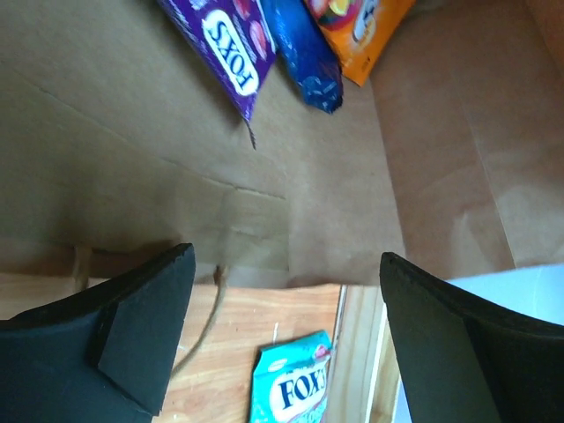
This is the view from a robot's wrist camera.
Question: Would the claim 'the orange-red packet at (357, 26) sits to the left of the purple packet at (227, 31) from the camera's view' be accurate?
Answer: no

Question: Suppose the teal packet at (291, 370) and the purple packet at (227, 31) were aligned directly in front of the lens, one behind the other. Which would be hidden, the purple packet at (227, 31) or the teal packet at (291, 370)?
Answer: the teal packet

